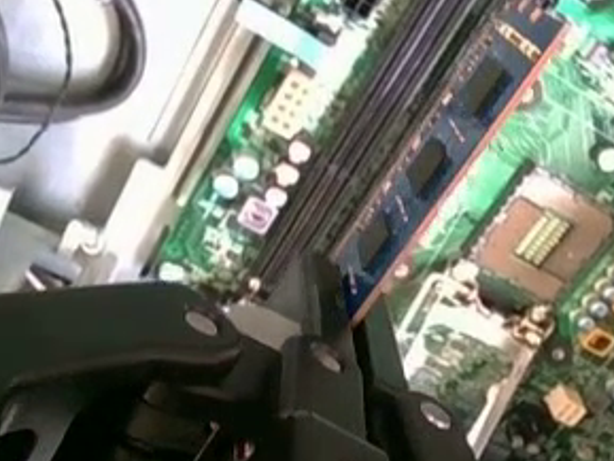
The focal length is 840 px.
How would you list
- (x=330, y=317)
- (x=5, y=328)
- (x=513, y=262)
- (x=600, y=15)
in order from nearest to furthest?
(x=5, y=328) < (x=330, y=317) < (x=600, y=15) < (x=513, y=262)

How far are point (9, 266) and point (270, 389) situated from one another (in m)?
0.193

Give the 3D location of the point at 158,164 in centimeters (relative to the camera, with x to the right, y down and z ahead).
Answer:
(-5.4, -2.3, 31.0)

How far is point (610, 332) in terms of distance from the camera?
1.069ft

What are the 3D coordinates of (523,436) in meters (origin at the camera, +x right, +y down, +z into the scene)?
(0.091, 0.086, 0.344)

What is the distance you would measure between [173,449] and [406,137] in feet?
0.649

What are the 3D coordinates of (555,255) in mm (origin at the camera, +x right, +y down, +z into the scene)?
(91, 10, 310)

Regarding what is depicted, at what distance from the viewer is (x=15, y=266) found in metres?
0.282

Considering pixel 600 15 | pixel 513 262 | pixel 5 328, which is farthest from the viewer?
pixel 513 262

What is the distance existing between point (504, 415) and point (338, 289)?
21.7 centimetres

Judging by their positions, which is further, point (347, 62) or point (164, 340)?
point (347, 62)

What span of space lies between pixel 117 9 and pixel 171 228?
0.077 meters

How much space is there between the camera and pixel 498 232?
0.306 meters

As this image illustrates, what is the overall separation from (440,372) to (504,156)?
0.091 metres

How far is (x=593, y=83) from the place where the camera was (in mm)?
286

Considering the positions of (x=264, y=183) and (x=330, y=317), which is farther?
(x=264, y=183)

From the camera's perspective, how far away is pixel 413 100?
11.13 inches

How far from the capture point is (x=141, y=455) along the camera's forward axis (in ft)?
0.345

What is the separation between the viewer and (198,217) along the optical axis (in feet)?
0.998

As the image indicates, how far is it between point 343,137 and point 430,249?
56 millimetres

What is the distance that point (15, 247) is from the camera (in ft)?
0.955

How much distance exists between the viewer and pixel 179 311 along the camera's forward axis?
0.111 meters
